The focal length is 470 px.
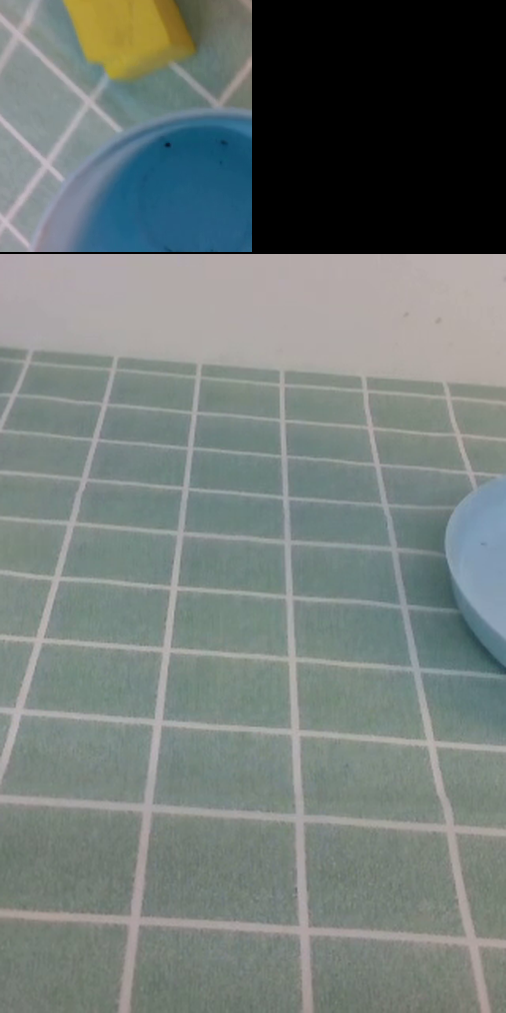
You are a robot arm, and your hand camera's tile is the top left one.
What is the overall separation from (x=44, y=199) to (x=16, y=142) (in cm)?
3.6

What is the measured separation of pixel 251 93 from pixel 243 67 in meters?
0.013

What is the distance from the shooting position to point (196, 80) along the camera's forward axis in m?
0.229

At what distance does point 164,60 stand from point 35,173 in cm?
10.0

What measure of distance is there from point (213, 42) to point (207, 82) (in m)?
0.019

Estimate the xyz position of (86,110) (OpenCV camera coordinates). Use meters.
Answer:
(-0.021, -0.008, 0.253)

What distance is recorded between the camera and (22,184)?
0.274 meters

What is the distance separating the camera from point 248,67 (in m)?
0.219

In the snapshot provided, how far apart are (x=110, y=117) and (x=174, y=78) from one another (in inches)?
1.59

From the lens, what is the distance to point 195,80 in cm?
22.9

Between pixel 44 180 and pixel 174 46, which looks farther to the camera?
pixel 44 180

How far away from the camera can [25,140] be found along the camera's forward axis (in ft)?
0.882

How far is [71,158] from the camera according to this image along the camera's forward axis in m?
0.260

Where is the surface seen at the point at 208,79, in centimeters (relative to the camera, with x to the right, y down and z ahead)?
(4.0, -2.2, 22.7)

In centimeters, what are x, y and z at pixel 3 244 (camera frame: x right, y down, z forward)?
(-7.0, 6.8, 28.4)

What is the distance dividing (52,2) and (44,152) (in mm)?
81

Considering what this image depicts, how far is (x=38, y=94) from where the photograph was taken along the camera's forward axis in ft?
0.858

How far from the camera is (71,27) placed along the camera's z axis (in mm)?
249

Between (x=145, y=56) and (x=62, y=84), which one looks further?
(x=62, y=84)

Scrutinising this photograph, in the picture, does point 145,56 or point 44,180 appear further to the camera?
point 44,180

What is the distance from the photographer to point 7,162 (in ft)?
0.903
